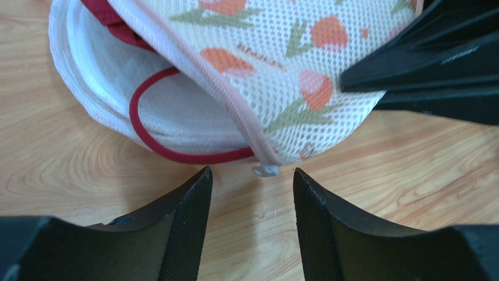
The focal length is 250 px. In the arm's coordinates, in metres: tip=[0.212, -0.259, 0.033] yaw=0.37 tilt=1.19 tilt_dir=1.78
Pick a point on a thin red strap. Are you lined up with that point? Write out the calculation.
Thin red strap: at (224, 157)
Where the gripper would land if lowered vertically: (251, 175)
Gap right in the image ≈ -0.019 m
Gap up in the image ≈ 0.007 m
Image right, in the arm's axes = (cos(yaw), sin(yaw)) = (cos(0.37), sin(0.37)) = (0.932, 0.362)
Image up, in the arm's axes = (-sin(yaw), cos(yaw)) = (-0.362, 0.932)
Move = gap right × image right + gap up × image up = -0.019 × (0.932, 0.362) + 0.007 × (-0.362, 0.932) = (-0.020, 0.000) m
New position = tip + move = (0.212, -0.259) + (-0.020, 0.000) = (0.192, -0.259) m
Length of the move = √((-0.020)² + 0.000²) = 0.02000 m
Lined up (within 0.02 m)? 0.02000 ≥ 0.02, so no
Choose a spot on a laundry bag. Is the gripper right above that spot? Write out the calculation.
Laundry bag: at (205, 75)
Where the gripper would land if lowered vertically: (251, 175)
Gap right in the image ≈ -0.038 m
Gap up in the image ≈ 0.031 m
Image right, in the arm's axes = (cos(yaw), sin(yaw)) = (cos(0.37), sin(0.37)) = (0.932, 0.362)
Image up, in the arm's axes = (-sin(yaw), cos(yaw)) = (-0.362, 0.932)
Move = gap right × image right + gap up × image up = -0.038 × (0.932, 0.362) + 0.031 × (-0.362, 0.932) = (-0.047, 0.015) m
New position = tip + move = (0.212, -0.259) + (-0.047, 0.015) = (0.165, -0.244) m
Length of the move = √((-0.047)² + 0.015²) = 0.049 m
Lined up (within 0.02 m)? 0.049 ≥ 0.02, so no
